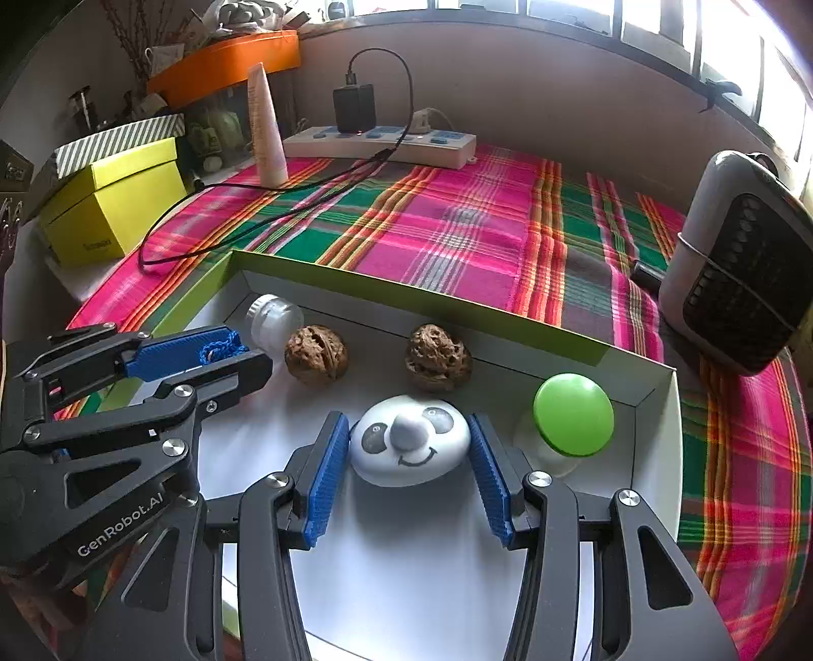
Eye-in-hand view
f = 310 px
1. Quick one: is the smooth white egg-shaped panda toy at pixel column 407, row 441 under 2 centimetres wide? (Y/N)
N
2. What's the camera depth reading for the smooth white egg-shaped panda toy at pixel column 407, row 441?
10.0 centimetres
